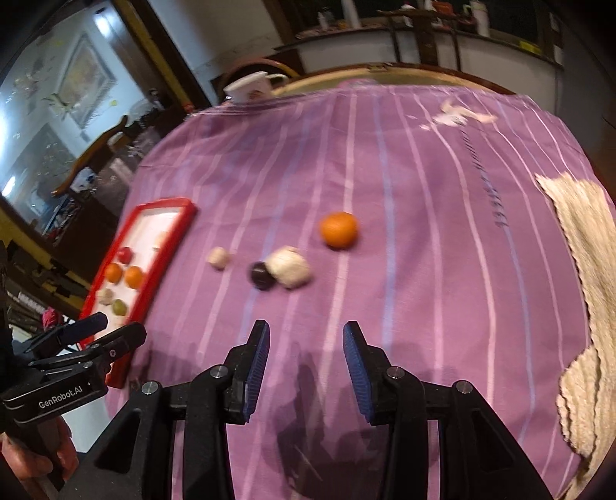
What's the actual width across the orange at (338, 228)? Tell me briefly.
Something like 34 mm.
Which one is deeper in the image, the white cup at (253, 87) or the orange at (338, 228)? Tell me briefly.
The white cup, by depth.
Camera distance of the red-rimmed white tray? Answer in a sentence.
It's roughly 364 mm from the lens.
